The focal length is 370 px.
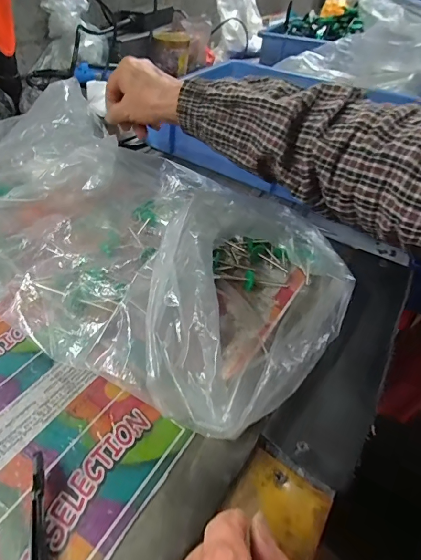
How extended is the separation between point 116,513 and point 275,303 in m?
0.194

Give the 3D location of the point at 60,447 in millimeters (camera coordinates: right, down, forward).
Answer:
(-92, 98, 227)

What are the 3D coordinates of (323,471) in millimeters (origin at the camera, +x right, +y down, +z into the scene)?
(58, 103, 246)

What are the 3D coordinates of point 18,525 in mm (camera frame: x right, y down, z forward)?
(-102, 125, 199)

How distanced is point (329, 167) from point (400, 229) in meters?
0.064

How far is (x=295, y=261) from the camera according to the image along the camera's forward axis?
363 millimetres

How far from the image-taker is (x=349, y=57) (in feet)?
2.403

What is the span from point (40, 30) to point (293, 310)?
640mm

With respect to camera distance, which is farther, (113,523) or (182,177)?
(182,177)

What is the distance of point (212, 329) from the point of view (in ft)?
0.792

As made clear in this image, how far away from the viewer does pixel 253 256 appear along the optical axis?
0.372 metres

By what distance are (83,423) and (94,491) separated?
0.122 feet

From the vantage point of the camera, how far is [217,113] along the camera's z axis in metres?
0.315

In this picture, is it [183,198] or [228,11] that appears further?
[228,11]

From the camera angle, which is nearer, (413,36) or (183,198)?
(183,198)

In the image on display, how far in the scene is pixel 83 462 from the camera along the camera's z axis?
0.225 meters

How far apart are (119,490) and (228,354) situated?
11.5 centimetres

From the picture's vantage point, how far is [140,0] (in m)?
0.707

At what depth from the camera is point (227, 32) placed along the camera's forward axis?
954 millimetres

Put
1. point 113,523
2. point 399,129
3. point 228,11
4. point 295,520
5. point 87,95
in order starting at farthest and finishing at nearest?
point 228,11, point 87,95, point 399,129, point 295,520, point 113,523

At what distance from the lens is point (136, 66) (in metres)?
0.349

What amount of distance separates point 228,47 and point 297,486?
1.018 meters

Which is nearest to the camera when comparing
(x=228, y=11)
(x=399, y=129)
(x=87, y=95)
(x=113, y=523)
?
(x=113, y=523)
